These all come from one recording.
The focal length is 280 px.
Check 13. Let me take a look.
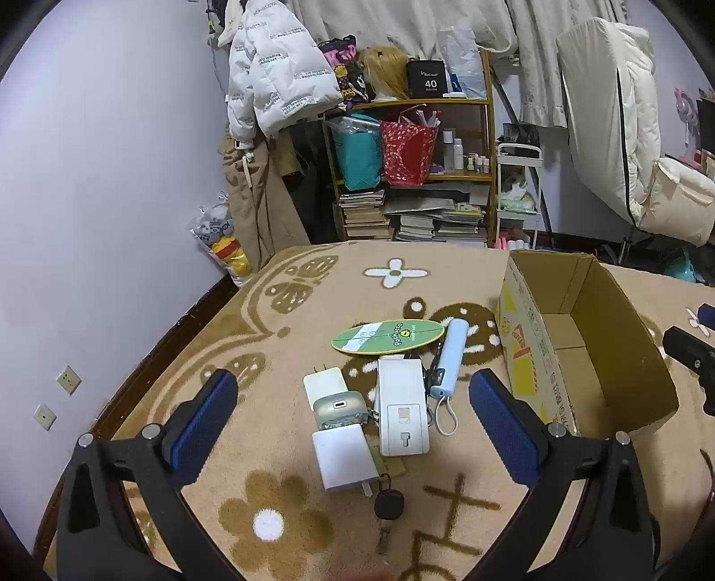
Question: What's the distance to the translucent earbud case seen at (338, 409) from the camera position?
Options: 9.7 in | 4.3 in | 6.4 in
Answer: 9.7 in

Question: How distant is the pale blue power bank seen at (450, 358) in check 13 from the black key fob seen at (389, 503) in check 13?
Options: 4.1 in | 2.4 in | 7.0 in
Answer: 7.0 in

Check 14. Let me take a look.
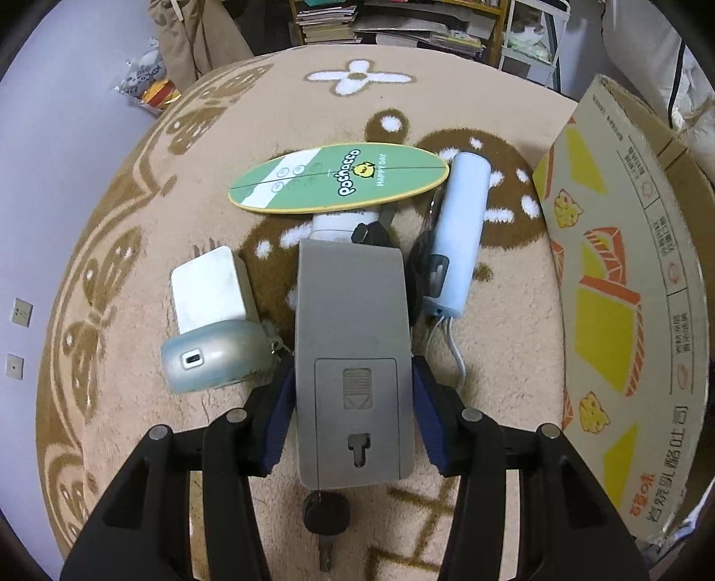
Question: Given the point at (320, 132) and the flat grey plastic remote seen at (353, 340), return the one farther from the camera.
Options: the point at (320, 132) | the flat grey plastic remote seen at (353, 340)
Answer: the point at (320, 132)

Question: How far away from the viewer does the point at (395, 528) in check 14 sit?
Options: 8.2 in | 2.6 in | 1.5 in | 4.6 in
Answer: 4.6 in

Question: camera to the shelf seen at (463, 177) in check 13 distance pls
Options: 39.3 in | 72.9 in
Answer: 39.3 in

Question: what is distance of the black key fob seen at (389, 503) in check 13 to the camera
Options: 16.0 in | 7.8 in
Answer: 7.8 in

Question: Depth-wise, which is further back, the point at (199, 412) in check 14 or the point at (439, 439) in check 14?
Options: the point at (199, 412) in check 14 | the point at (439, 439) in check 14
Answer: the point at (199, 412) in check 14

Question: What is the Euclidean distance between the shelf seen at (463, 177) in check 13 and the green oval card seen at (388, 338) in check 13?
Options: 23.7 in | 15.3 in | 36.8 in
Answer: 36.8 in

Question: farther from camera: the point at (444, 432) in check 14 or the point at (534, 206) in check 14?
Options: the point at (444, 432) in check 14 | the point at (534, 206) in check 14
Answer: the point at (534, 206) in check 14

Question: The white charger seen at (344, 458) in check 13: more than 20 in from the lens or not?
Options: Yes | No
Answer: No

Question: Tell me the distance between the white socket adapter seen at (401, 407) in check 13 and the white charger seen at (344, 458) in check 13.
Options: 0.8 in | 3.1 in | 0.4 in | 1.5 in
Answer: 3.1 in

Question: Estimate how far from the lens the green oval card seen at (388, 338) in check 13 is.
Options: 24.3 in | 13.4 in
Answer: 13.4 in

